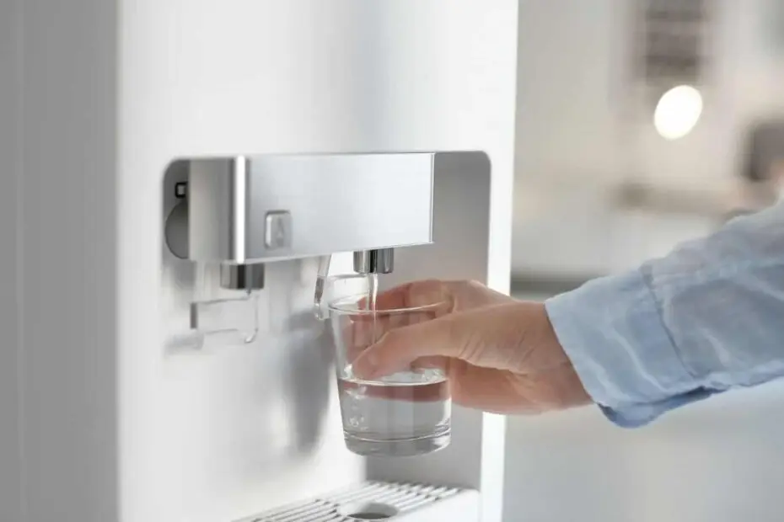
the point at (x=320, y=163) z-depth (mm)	993
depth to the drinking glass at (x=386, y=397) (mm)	1112
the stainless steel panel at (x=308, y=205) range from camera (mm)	987
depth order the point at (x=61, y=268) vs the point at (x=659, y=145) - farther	point at (x=659, y=145)
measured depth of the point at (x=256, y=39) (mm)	980
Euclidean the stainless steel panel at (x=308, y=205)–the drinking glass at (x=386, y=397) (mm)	180
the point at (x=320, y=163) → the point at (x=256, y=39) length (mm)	81
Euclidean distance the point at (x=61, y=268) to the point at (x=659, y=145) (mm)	800
